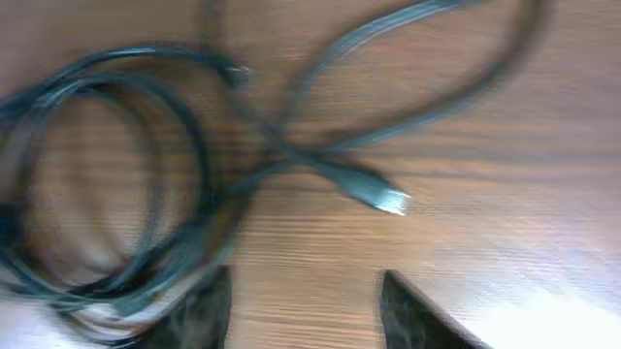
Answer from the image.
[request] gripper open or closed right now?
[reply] It's open, with a clear gap between the two dark fingertips.
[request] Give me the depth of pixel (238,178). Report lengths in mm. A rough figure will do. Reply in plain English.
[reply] From the lens, pixel (238,178) is about 175 mm away.
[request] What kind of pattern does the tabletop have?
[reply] It has a streaky brown wood grain.
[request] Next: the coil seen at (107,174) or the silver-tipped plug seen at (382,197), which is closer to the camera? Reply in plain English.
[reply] Of the coil seen at (107,174) and the silver-tipped plug seen at (382,197), nearest the camera position is the silver-tipped plug.
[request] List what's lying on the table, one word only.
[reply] cable
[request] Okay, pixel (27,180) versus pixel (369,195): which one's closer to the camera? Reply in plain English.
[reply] Comparing how far pixel (27,180) and pixel (369,195) are from the camera, the nearer is pixel (369,195).
